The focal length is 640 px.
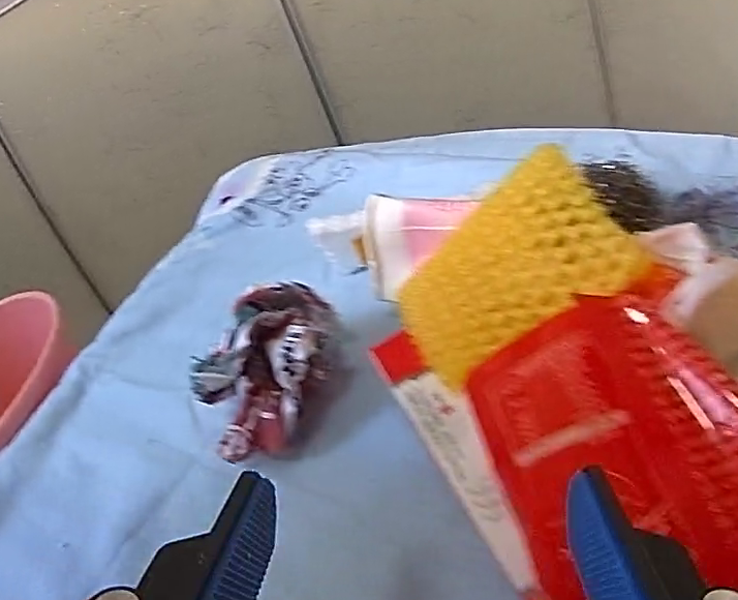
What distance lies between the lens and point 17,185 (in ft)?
2.437

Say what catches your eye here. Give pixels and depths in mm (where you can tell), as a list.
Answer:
- red box (625,453): 146 mm
- yellow foam net (512,257)

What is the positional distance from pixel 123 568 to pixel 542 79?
32.01 inches

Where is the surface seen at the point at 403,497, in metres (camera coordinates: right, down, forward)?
(0.012, 0.071, 0.222)

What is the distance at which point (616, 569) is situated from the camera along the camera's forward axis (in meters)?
0.085

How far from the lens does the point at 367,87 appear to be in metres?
0.794

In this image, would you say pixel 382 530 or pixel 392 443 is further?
pixel 392 443

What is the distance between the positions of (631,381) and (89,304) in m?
0.852

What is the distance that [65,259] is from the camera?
81.6 cm

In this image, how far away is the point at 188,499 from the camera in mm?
256

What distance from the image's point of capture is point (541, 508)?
14.6 cm

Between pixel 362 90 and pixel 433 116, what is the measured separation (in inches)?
4.23

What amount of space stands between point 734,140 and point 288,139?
0.610 m

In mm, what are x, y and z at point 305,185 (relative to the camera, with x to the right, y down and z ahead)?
(-43, -76, 418)

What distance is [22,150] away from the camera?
0.721m

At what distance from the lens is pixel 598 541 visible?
9.5 centimetres

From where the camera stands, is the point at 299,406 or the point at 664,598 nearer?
the point at 664,598

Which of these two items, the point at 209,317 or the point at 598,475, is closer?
the point at 598,475
